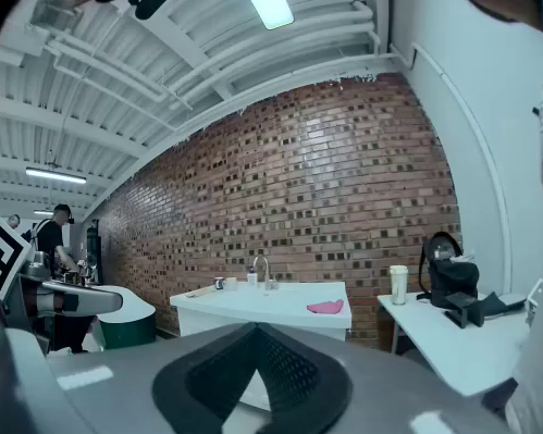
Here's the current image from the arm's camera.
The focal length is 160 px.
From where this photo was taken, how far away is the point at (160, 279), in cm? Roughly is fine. 159 cm
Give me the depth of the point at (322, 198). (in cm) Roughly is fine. 112 cm
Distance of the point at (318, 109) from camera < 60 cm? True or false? False
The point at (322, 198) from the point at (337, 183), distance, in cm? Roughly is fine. 15 cm
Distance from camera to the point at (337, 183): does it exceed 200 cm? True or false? False
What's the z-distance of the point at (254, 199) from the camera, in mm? 1307 mm
